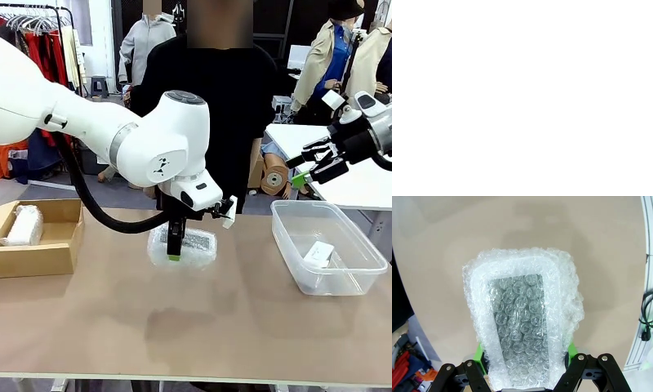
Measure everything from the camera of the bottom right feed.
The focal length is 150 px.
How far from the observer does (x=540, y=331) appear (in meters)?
0.110

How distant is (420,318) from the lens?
0.370 m

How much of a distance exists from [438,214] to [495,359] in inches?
11.59

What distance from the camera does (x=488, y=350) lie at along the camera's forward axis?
115 millimetres

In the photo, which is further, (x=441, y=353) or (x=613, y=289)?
(x=441, y=353)

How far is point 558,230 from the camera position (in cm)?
22.2

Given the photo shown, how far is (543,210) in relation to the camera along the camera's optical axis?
211 mm

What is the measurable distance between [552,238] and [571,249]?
0.036 metres

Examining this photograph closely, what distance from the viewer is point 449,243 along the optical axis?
0.850 feet

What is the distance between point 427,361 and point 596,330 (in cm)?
313.3

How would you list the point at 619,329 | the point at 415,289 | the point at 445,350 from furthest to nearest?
the point at 445,350 → the point at 415,289 → the point at 619,329

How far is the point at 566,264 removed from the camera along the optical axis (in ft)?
0.325

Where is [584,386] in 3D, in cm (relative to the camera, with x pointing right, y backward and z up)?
(18.8, -37.8, -28.1)

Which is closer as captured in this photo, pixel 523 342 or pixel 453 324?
pixel 523 342

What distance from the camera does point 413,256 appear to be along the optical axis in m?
0.285

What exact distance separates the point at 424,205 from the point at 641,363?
932 mm

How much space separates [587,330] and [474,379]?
0.270 metres

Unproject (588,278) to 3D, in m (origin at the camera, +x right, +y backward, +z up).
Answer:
(0.115, -0.247, 0.032)

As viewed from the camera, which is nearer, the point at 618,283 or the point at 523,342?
the point at 523,342

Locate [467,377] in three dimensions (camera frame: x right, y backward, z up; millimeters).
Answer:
(-39, -86, -55)

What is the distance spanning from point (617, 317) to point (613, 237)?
162 millimetres

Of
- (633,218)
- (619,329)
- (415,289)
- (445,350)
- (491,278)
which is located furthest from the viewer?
(445,350)

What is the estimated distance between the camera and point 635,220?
183mm
